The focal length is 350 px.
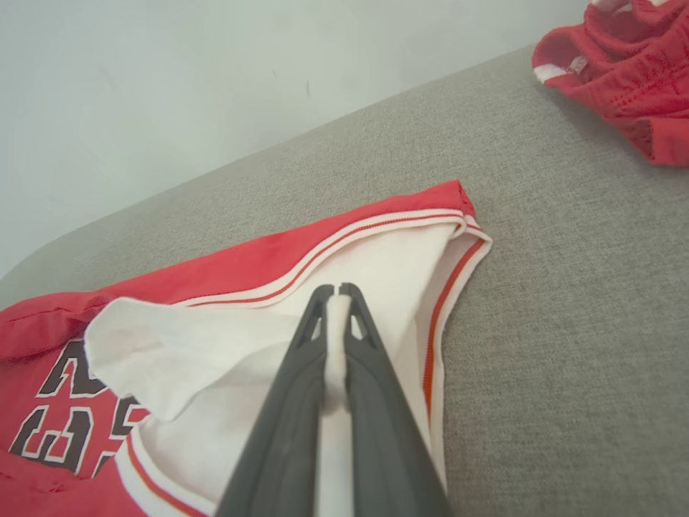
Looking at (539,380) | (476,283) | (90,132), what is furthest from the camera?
(90,132)

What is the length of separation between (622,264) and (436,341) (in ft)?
0.25

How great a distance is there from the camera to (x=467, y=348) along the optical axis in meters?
0.13

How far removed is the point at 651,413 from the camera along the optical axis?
0.10 m

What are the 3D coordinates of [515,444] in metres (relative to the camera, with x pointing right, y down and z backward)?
(0.054, 0.059, -0.106)

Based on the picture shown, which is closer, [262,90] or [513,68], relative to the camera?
[513,68]

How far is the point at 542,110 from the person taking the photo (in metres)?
0.22

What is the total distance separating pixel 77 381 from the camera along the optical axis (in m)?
0.22

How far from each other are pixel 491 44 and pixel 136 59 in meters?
0.48

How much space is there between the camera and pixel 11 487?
0.584 feet

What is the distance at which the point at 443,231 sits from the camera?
0.14 m

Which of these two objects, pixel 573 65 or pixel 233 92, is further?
pixel 233 92

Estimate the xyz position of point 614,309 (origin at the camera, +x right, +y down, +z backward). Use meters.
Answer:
(0.095, 0.018, -0.120)

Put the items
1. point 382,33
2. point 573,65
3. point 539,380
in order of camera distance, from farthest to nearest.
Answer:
point 382,33 → point 573,65 → point 539,380

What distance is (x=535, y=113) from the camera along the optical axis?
21.7 cm

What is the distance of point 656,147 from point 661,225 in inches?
1.23

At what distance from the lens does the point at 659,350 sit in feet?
0.35

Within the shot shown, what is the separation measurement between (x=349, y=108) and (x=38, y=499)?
51.6 centimetres

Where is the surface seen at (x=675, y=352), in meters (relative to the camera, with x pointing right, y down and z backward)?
(0.104, 0.029, -0.104)

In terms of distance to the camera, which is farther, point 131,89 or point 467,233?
point 131,89

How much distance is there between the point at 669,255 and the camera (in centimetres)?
12.5

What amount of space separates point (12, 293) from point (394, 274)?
1.730 ft

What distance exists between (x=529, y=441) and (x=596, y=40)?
8.24 inches
